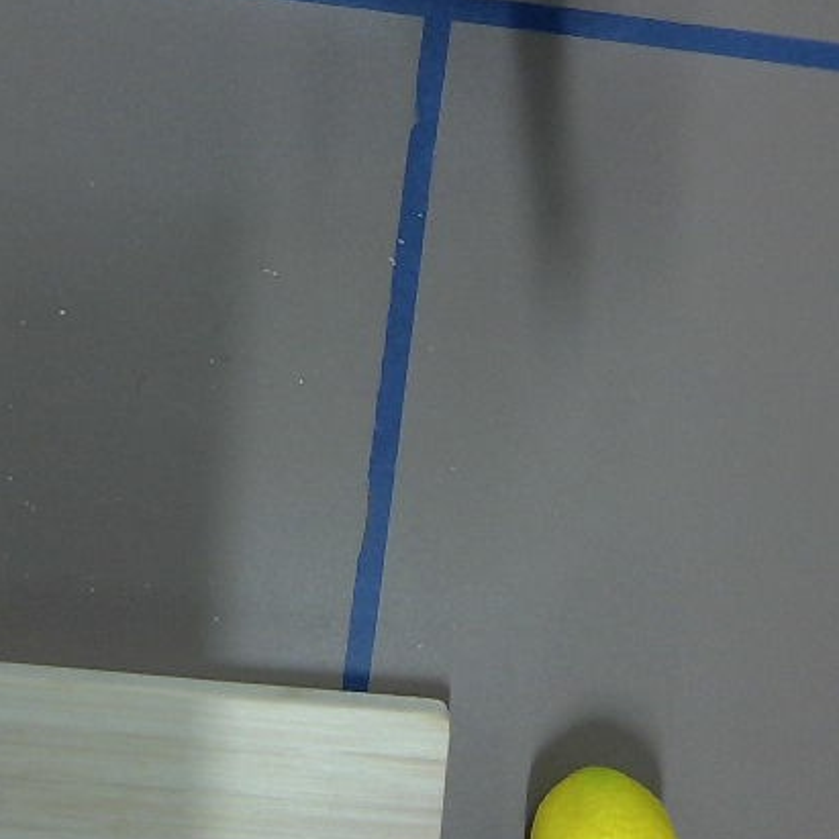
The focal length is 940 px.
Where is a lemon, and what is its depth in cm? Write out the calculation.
Location: (599, 817)
Edge pixels: (537, 813), (666, 813)
Apparent size = 666 − 537 = 129 px
True size ≈ 4.4 cm
Distance from the camera = focal length × true size ÷ apparent size = 940 × 4.4 ÷ 129 = 32.1 cm
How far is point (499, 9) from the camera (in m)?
0.345
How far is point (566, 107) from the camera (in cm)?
34.8
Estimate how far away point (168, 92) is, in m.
0.344
